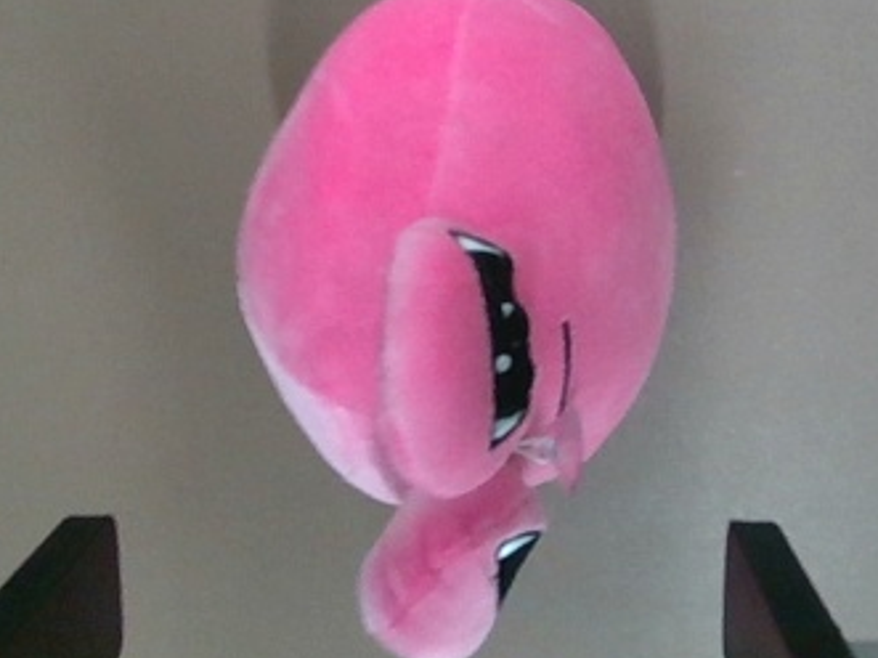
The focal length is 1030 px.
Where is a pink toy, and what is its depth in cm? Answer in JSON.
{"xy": [460, 226], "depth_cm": 25.4}
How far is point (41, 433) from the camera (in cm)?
49.5
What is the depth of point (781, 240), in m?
0.40
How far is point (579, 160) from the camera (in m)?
0.30
